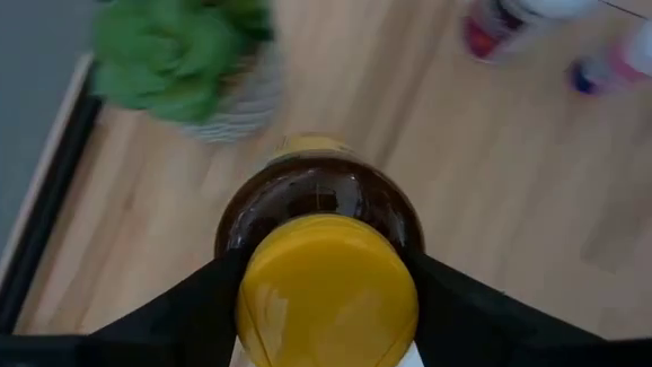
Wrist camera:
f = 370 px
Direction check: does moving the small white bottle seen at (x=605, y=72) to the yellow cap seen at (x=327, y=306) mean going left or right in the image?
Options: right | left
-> left
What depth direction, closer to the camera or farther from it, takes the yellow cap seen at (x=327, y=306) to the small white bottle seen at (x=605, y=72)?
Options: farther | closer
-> farther
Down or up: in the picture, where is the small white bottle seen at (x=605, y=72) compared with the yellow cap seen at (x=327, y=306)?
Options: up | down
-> up
